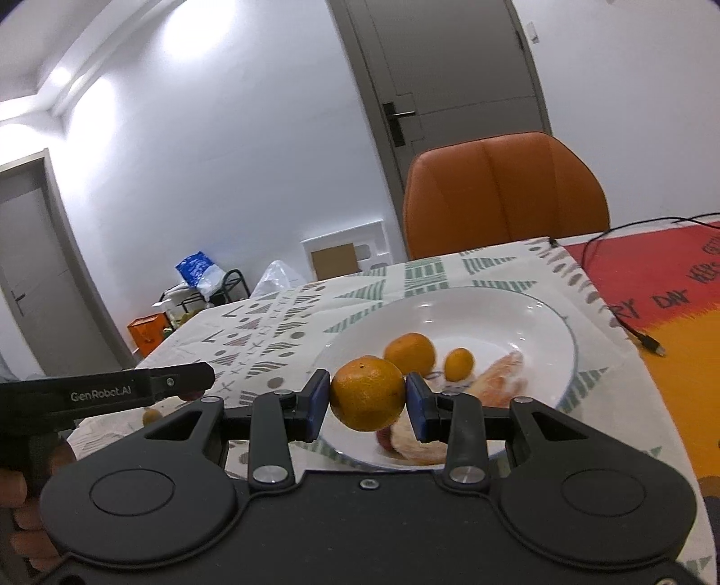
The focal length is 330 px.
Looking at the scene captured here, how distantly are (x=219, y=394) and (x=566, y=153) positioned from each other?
0.81 m

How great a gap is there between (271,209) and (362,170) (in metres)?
0.56

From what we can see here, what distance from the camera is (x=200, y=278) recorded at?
5.994ft

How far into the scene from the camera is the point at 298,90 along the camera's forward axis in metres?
1.45

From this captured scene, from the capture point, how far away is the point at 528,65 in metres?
1.22

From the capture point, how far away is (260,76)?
142.5 centimetres

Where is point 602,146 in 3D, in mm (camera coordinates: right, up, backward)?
(864, 560, -935)

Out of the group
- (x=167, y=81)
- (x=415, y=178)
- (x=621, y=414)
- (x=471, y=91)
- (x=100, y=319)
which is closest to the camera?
(x=621, y=414)

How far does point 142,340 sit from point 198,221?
3.798 feet

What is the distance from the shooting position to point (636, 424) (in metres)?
0.15

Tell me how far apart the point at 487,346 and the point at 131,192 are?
8.072 ft

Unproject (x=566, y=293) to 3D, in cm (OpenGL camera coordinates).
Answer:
(20.2, 0.4, -30.4)

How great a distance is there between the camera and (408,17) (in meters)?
1.21

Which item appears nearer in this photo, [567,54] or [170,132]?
[567,54]

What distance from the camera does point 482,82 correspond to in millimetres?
1312

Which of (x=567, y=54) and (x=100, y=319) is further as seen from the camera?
(x=100, y=319)

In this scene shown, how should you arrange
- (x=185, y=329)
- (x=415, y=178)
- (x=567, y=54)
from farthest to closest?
1. (x=567, y=54)
2. (x=415, y=178)
3. (x=185, y=329)

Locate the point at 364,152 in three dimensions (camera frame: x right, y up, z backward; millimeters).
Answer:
(-27, 720, -1565)

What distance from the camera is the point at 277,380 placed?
0.33 m

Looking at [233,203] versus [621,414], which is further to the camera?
[233,203]

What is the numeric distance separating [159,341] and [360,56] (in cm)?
232.8

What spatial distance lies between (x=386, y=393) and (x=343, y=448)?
0.290ft

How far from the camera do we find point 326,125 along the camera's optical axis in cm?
152.6
